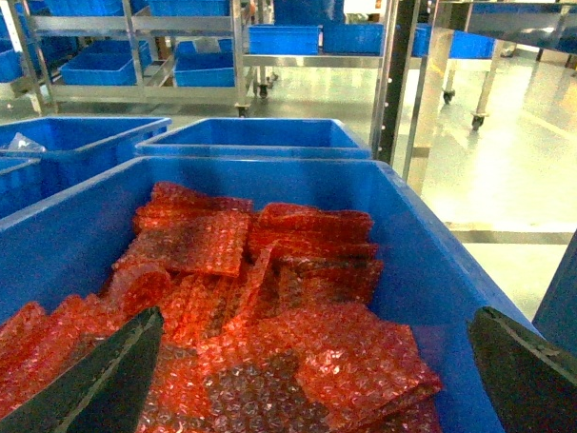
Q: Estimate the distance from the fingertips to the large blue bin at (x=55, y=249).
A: roughly 12.6 inches
